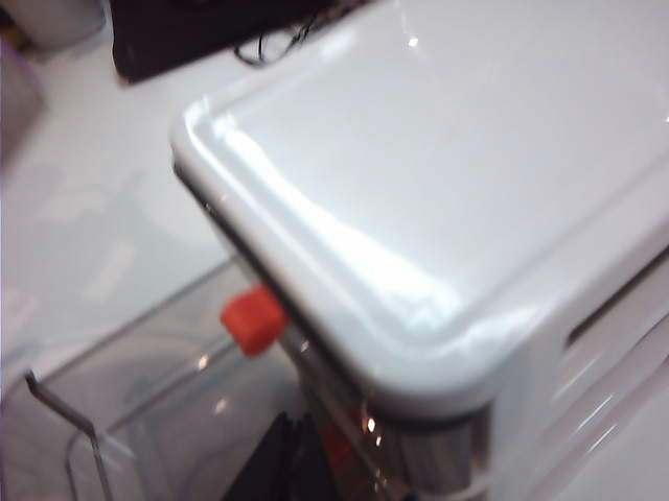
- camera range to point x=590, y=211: 9.7 centimeters.
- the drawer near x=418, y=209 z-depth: 10.8 centimeters.
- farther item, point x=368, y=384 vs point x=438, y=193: Point x=438, y=193.
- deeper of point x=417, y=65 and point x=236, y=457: Point x=236, y=457.
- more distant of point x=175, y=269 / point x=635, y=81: Point x=175, y=269.
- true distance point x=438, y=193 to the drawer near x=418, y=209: 0.7 centimeters.
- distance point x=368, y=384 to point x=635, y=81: 10.2 centimeters.
